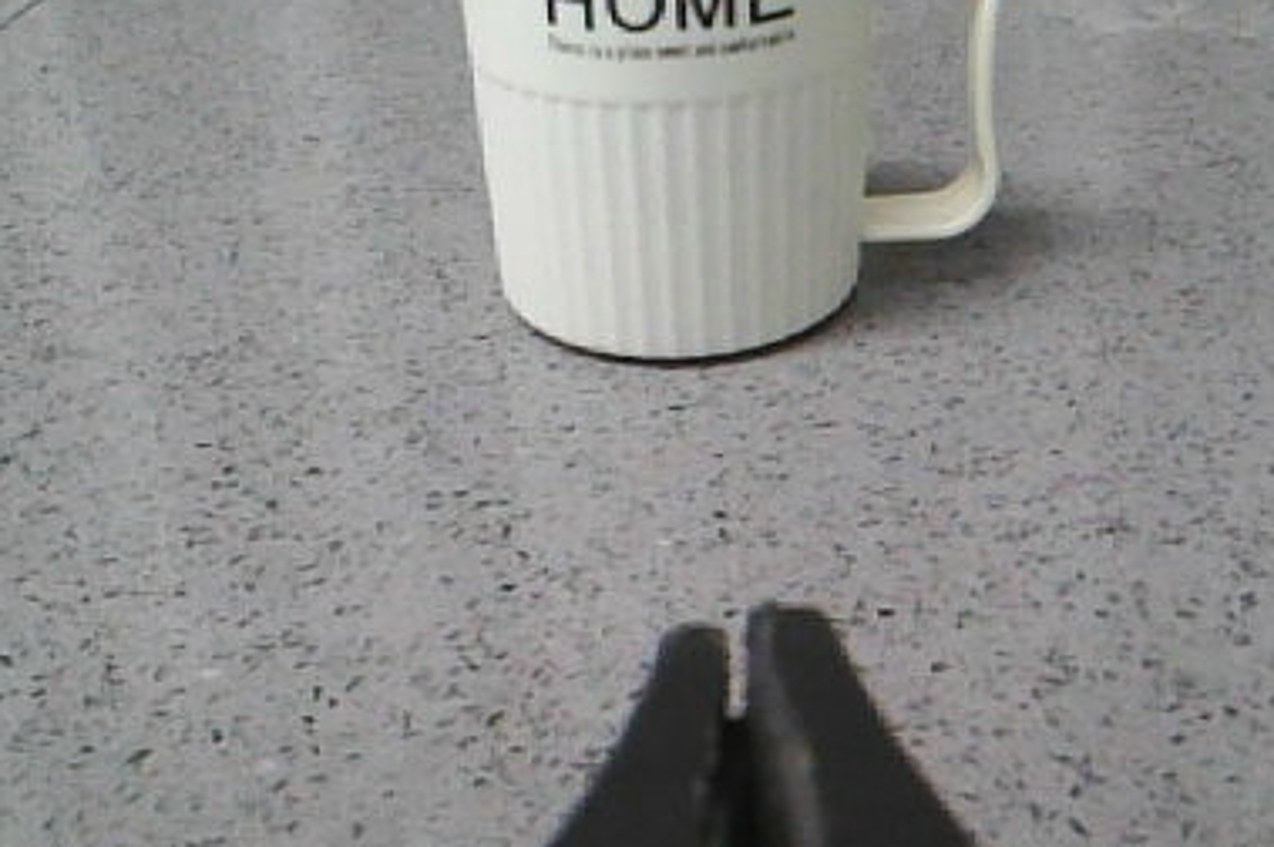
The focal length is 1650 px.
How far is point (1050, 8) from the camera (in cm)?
52.0
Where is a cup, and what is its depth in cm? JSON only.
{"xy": [677, 68], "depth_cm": 29.1}
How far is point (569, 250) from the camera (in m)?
0.31
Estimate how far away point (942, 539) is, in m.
0.27
